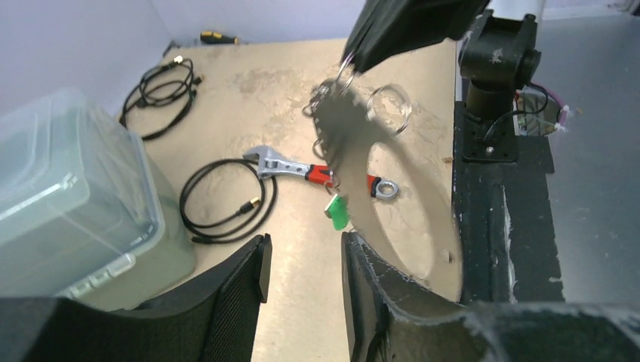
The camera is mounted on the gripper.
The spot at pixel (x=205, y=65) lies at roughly 769 mm from the camera.
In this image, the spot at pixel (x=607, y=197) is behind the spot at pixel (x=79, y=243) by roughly 69 mm.
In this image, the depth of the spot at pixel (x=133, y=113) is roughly 710 mm.
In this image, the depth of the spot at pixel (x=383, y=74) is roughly 615 mm.
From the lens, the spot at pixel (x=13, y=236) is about 283 mm away.
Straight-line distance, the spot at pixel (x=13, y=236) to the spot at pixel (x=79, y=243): 48 mm.
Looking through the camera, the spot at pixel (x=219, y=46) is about 813 mm away.
